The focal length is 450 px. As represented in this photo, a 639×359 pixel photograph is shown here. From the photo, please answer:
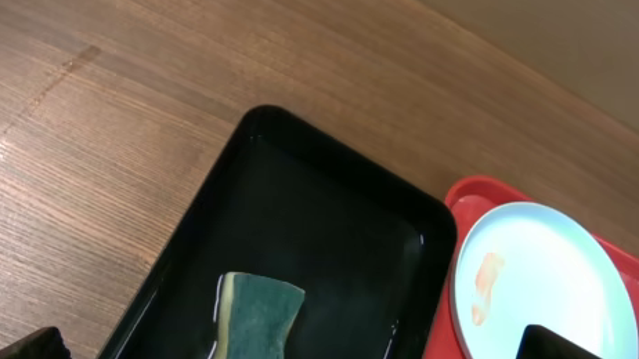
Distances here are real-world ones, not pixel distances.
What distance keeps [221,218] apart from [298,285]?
0.074 meters

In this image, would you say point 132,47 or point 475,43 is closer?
point 132,47

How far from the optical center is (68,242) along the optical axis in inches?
11.27

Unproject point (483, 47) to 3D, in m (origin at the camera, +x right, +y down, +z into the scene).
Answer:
(0.179, -0.145, 0.506)

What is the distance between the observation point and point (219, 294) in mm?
305

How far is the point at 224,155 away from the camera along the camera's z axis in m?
0.308

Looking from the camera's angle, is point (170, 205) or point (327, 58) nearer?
point (170, 205)

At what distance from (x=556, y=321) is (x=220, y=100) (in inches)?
13.66

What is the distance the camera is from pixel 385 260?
362 mm

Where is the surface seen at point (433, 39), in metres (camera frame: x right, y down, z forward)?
(0.119, -0.147, 0.483)

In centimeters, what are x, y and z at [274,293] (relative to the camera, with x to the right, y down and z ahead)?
(-3.0, 7.6, 29.4)

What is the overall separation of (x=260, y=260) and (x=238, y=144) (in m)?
0.088

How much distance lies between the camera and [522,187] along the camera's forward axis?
1.473 feet

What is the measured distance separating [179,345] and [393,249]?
18.0 cm

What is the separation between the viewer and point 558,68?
514mm

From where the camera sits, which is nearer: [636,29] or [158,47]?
[158,47]

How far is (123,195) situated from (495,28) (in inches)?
16.45

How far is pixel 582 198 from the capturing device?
1.551 feet

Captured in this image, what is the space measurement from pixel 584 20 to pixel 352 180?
0.300 meters

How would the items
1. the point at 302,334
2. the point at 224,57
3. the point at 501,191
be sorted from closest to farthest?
the point at 302,334 < the point at 224,57 < the point at 501,191

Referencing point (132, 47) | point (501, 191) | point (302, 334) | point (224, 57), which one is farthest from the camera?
point (501, 191)

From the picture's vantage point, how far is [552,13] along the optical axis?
18.30 inches

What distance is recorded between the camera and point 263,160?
14.03 inches
